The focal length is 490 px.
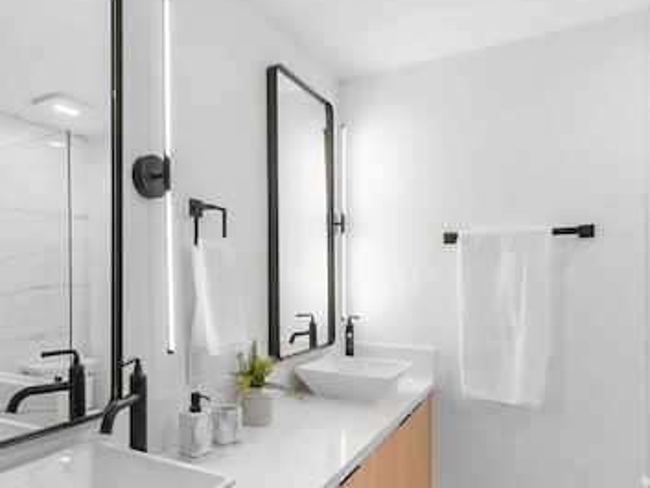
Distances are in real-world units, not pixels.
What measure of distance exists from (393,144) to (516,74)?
624 mm

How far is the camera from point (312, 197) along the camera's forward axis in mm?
2485

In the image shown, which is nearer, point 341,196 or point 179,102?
point 179,102

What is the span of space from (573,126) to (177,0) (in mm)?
1793

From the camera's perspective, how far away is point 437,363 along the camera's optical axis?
100 inches

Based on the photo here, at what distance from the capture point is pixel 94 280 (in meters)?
1.20

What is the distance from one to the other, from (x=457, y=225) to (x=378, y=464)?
131cm

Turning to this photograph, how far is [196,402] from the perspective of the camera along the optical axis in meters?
1.43

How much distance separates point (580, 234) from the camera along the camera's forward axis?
2347 mm

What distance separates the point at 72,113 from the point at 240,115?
832 mm

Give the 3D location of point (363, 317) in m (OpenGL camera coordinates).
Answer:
(0.19, -0.42, -2.74)

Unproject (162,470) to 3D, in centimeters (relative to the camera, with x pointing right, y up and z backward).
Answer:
(-35, -49, -98)

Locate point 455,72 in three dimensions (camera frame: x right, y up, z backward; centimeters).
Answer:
(62, 83, -267)

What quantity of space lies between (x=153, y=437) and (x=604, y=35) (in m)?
2.48

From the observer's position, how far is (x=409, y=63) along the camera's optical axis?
108 inches

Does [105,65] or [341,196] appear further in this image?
[341,196]

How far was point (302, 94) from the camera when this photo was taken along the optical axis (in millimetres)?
2434

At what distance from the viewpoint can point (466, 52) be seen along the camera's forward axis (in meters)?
2.65

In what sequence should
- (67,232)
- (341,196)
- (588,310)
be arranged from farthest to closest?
(341,196)
(588,310)
(67,232)

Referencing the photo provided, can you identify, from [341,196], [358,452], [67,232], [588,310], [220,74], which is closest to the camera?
[67,232]

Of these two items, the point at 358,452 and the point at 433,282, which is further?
the point at 433,282

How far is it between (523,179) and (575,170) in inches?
7.9

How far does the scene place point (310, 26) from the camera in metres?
2.30
